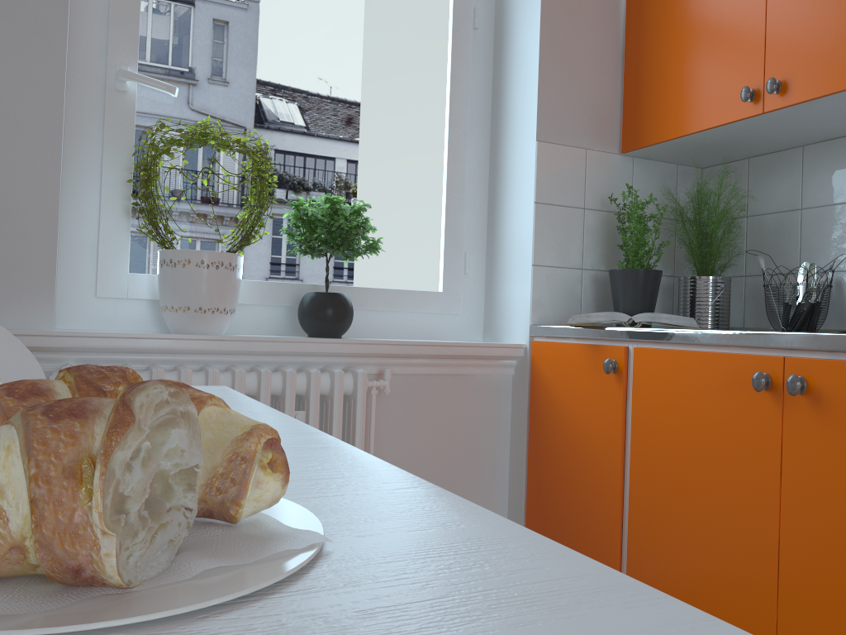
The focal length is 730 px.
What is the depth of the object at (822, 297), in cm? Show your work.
Edge pixels: (826, 264), (816, 331)
True span ≈ 18.4 cm
Span in the image = sqrt((826 - 816)^2 + (331 - 264)^2) = 68 px
Depth = focal length * true span / span in the image = 730 * 18.4 / 68 = 197.5 cm
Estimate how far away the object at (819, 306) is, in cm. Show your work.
Edge pixels: (831, 273), (812, 332)
True span ≈ 16.5 cm
Span in the image = sqrt((831 - 812)^2 + (332 - 273)^2) = 62 px
Depth = focal length * true span / span in the image = 730 * 16.5 / 62 = 194.3 cm
